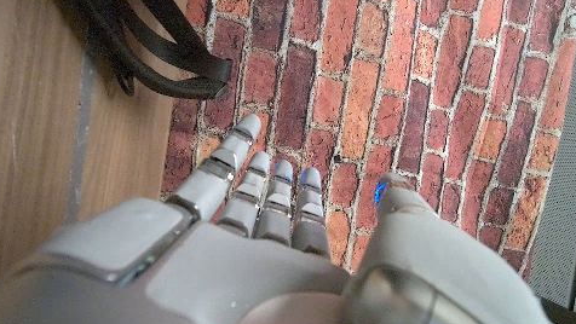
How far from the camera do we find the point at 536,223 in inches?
25.05

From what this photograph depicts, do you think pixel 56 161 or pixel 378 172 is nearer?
pixel 56 161

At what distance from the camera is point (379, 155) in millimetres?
574

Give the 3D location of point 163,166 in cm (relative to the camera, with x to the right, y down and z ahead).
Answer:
(-21.5, 0.8, 47.7)

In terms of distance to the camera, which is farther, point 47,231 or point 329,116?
point 329,116

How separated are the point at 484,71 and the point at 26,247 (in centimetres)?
77.9

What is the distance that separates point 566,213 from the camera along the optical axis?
3.597ft

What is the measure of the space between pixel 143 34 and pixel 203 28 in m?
0.237

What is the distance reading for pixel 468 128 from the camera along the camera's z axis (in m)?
0.605

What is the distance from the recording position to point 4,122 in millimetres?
166

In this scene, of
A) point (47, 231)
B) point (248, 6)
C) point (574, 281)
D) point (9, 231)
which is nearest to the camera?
point (9, 231)

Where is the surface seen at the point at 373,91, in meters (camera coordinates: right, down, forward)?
(0.178, -0.135, 0.559)

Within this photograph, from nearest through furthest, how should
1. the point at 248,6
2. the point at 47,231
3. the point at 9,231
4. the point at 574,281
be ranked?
the point at 9,231 < the point at 47,231 < the point at 248,6 < the point at 574,281

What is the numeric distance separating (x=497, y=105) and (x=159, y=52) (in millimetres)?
690

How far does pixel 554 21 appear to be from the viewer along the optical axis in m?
0.595

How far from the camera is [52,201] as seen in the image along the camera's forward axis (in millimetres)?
214

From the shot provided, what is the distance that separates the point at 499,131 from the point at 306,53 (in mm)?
478

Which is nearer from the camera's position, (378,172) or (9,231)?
(9,231)

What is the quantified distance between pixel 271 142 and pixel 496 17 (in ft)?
1.824

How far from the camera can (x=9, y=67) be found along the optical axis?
6.50 inches

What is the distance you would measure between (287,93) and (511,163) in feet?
1.821

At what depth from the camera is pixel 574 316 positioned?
100.9cm

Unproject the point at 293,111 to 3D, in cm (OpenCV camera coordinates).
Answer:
(1.2, -9.2, 54.3)
